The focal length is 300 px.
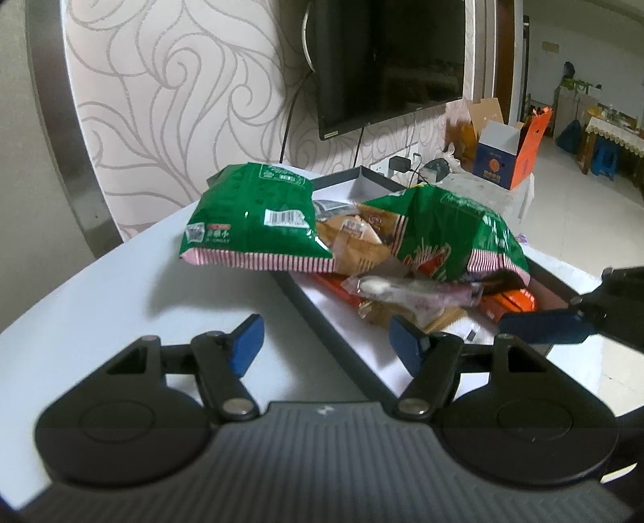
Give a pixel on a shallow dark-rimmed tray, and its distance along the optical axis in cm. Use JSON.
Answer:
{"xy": [342, 176], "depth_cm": 35.9}

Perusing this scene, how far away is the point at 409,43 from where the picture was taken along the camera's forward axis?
2.281 feet

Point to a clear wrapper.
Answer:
[410,292]

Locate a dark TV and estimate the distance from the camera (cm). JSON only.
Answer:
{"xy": [386, 60], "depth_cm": 65.8}

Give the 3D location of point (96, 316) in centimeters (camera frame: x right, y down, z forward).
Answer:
(-23.6, 7.0, 23.2)

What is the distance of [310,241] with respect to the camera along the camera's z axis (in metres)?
0.202

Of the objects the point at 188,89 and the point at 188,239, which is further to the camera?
the point at 188,89

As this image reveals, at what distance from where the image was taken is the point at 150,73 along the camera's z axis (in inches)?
14.18

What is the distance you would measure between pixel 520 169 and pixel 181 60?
137.4 cm

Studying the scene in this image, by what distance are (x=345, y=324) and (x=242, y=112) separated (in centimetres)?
48.3

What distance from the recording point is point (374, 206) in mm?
228

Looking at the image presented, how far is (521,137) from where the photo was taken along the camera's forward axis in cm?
100.5

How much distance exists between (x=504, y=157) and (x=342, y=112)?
884 millimetres

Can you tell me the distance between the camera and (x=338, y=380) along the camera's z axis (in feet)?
0.610

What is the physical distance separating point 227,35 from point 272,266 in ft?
1.590

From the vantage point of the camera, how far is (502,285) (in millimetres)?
215

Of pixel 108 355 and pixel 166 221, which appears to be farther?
pixel 166 221

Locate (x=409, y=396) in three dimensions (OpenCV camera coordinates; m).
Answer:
(0.019, 0.035, 0.063)

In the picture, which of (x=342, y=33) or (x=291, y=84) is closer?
(x=342, y=33)

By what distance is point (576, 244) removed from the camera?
5.259ft

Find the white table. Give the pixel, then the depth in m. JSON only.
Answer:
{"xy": [120, 305], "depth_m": 0.244}
